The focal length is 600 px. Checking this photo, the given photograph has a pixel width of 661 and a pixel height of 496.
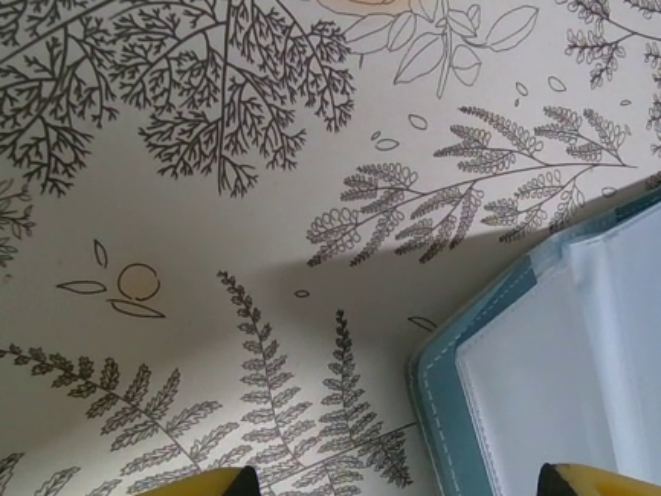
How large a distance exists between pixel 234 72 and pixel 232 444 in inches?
3.01

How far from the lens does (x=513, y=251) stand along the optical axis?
15.7 cm

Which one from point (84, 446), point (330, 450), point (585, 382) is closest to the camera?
point (84, 446)

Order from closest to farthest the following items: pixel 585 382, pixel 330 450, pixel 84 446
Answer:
pixel 84 446
pixel 330 450
pixel 585 382

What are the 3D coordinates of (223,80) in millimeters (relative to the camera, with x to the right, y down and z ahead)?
(-21, -33, 121)

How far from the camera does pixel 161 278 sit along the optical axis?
0.118 metres

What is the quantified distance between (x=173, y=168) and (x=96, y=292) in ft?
0.089

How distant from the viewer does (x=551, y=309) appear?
0.490ft

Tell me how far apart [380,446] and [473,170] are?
0.072m

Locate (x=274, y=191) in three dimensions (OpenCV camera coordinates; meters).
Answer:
(-0.012, -0.012, 0.127)

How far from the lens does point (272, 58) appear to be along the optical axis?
12.5 cm

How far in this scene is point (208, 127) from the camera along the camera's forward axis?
12.1 centimetres

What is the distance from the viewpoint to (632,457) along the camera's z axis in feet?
0.562

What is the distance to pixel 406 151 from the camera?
140 mm

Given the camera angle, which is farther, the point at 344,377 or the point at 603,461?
the point at 603,461

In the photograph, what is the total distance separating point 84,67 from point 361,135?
0.056 meters

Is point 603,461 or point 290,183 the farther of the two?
point 603,461

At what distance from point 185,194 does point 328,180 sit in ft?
0.102

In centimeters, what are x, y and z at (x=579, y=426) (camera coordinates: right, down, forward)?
(6.9, 5.0, 15.7)

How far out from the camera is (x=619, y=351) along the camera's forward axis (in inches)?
6.54

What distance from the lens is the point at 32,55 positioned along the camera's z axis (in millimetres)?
107
